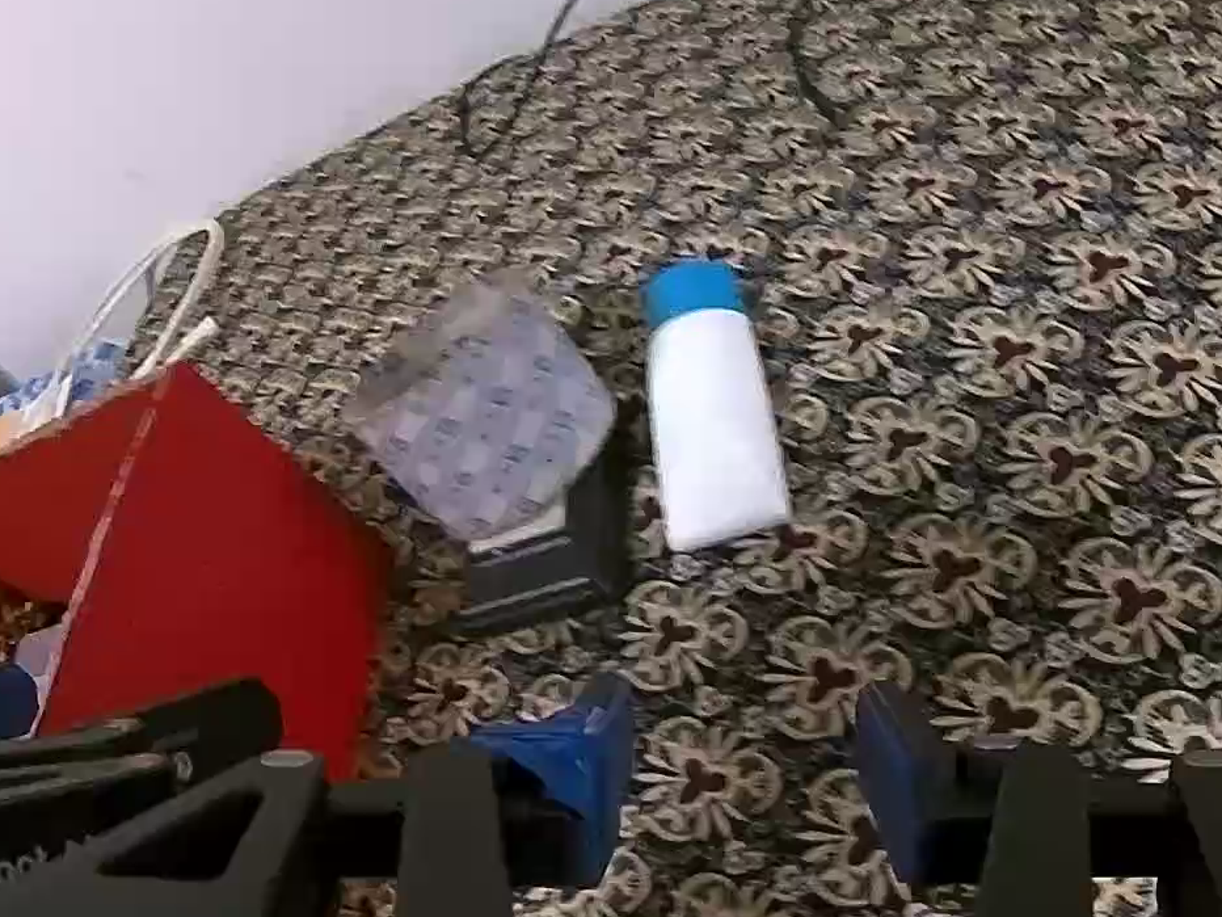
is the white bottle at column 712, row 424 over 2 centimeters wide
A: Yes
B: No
A
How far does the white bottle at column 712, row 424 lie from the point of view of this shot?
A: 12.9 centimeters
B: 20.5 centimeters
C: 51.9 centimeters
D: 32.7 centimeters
D
